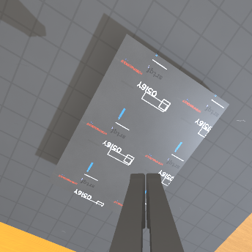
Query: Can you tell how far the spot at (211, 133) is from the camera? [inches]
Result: 10.8
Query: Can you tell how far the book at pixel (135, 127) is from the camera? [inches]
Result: 9.4
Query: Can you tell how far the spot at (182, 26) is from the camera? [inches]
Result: 9.5
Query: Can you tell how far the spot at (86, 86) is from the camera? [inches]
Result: 10.4
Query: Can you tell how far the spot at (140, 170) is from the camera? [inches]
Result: 10.0
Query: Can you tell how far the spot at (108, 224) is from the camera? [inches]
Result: 12.7
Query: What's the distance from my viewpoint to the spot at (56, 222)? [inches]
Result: 12.7
